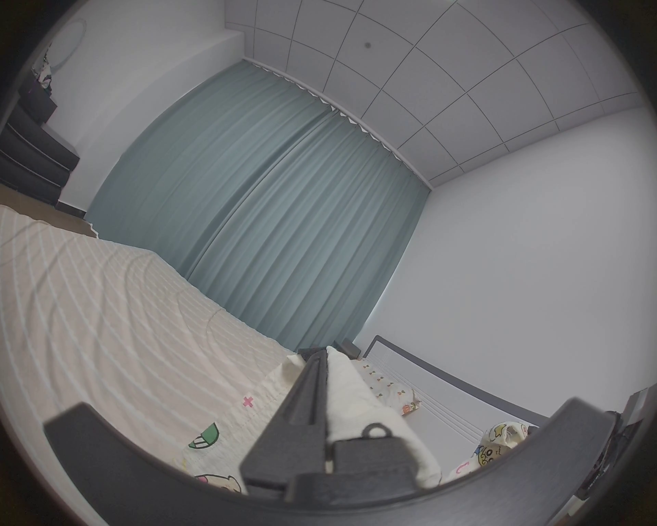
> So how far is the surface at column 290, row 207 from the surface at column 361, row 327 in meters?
1.42 m
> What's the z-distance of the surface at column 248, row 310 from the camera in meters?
1.47 m
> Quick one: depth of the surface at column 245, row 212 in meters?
1.49 m
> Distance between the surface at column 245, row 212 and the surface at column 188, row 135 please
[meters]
1.16 m
